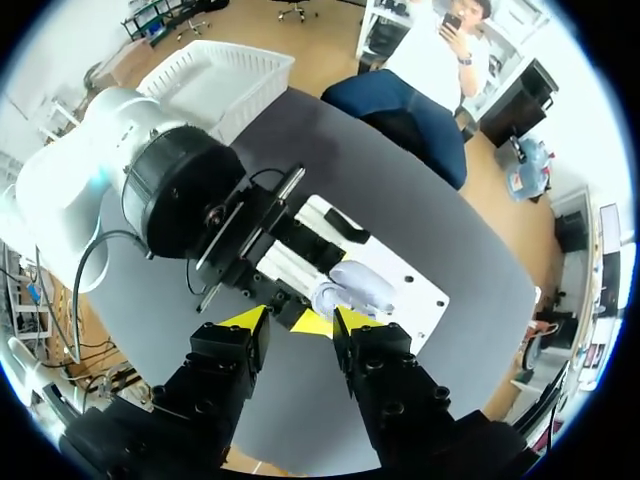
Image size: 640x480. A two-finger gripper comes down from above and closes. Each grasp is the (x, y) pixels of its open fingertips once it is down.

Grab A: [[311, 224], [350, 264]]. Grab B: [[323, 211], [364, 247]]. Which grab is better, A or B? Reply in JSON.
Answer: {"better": "B", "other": "misses"}

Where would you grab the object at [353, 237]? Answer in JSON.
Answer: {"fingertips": [[335, 240], [352, 218]]}

